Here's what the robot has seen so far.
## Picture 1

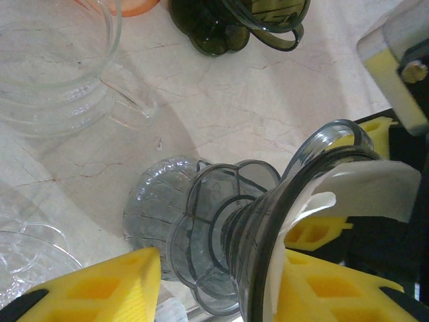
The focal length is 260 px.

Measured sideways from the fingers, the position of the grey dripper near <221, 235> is 6 millimeters to the right.
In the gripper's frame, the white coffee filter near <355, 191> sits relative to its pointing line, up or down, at 18 millimeters up.
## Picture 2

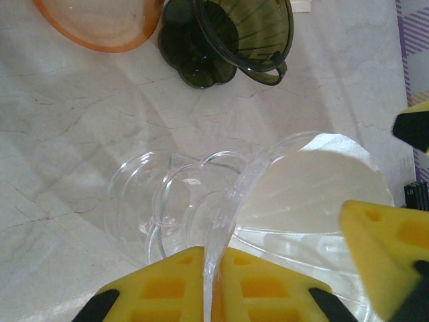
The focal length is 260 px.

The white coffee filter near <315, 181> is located 68 millimeters from the end effector's fingertips.
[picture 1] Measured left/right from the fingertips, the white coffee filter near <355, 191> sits 55 millimeters to the right.
